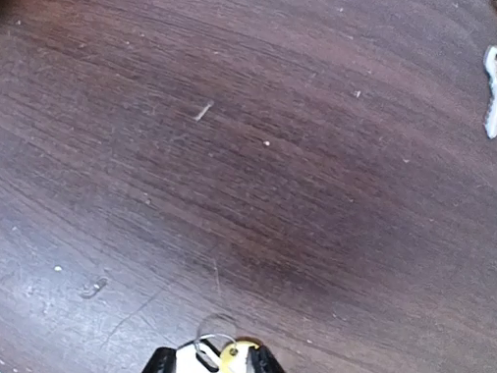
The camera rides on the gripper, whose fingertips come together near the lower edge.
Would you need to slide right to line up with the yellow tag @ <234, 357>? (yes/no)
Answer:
yes
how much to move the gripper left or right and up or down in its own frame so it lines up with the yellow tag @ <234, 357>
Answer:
1.1 centimetres to the right, 4.4 centimetres down
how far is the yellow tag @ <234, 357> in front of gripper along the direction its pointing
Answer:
3.4 centimetres
